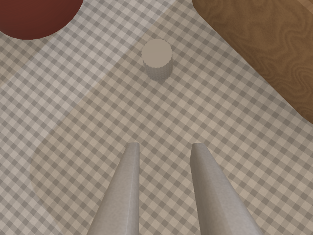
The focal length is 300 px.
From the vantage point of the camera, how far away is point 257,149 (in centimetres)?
19.9

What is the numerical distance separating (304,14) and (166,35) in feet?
0.34

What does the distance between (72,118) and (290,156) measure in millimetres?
150

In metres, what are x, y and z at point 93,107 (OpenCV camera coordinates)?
(-0.045, -0.007, 0.211)

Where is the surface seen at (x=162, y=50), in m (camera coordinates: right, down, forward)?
(0.003, -0.042, 0.185)

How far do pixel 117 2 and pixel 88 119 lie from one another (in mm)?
92

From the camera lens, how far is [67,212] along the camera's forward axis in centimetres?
19.9

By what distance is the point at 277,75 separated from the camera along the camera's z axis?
0.19 m

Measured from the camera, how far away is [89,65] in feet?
0.71

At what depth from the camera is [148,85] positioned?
8.33 inches

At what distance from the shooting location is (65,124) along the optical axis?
21.0 cm

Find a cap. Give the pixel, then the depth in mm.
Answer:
(157,60), 184 mm

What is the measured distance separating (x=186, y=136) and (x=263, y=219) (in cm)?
7.1

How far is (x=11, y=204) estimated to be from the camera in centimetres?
20.2

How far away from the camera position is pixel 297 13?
136 mm
